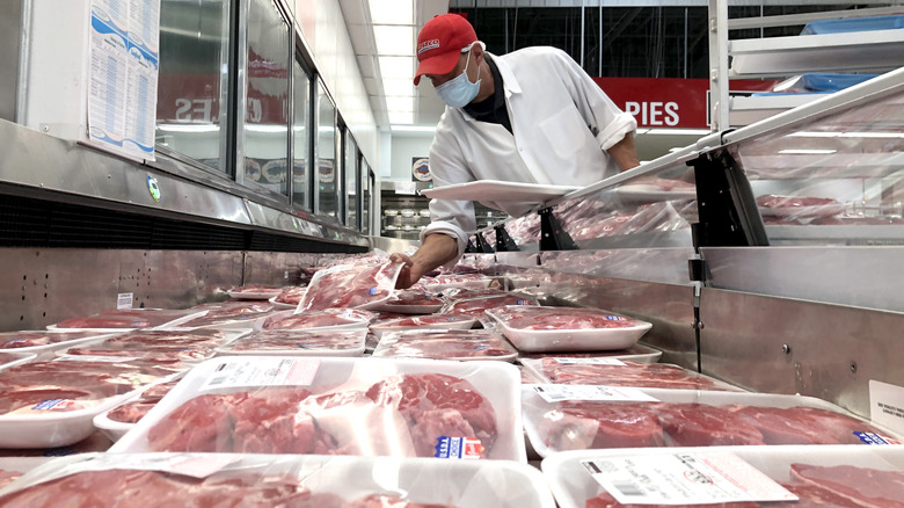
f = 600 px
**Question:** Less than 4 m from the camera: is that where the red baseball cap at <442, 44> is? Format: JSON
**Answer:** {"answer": true}

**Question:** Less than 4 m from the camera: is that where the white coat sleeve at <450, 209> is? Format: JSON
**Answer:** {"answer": true}

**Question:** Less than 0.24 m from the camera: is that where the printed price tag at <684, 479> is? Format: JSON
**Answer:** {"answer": false}

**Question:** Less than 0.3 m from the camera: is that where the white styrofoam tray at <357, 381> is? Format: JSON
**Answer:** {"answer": false}

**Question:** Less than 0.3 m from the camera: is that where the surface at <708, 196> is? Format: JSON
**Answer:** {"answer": false}

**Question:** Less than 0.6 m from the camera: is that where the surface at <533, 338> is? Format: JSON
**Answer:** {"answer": false}

